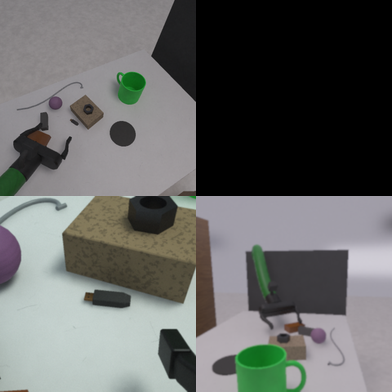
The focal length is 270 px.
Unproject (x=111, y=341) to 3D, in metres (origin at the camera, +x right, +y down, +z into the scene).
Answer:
(0.010, 0.033, 0.188)

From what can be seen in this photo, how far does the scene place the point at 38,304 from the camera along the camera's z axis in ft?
0.696

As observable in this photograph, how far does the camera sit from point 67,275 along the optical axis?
235 mm

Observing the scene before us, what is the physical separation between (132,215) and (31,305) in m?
0.105

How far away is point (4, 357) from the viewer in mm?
179

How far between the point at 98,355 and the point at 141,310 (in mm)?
51

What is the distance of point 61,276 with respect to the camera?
23.5cm

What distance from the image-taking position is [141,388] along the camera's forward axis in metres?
0.165

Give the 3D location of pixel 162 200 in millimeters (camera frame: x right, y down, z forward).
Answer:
(50, -73, 212)

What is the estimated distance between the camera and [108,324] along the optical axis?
0.199 meters

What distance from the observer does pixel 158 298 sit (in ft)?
0.710

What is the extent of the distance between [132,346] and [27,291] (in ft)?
0.317

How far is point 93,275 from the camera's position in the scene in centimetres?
22.9

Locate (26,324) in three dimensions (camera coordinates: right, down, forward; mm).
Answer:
(-53, 23, 198)

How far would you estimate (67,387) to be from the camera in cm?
16.5
